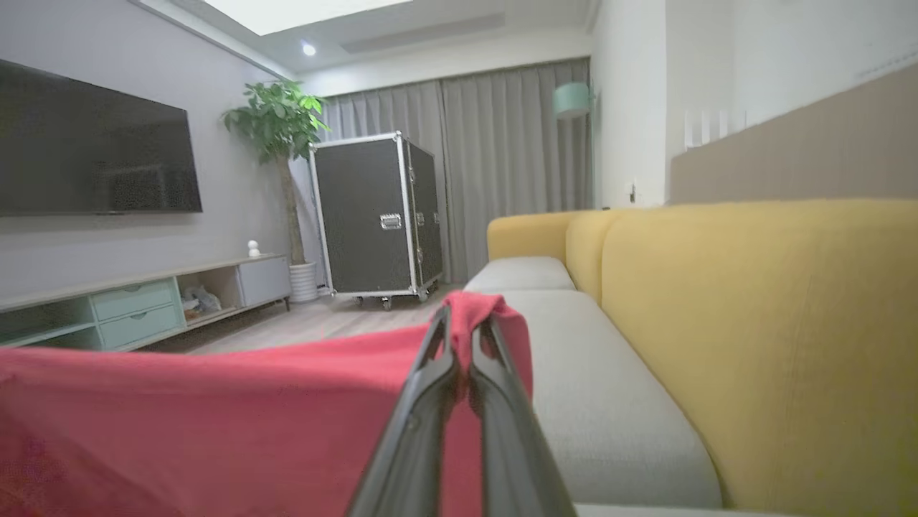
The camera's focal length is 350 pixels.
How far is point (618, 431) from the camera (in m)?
0.544
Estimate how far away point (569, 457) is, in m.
0.521
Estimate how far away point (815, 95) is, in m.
1.010
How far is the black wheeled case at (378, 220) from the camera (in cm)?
256.1
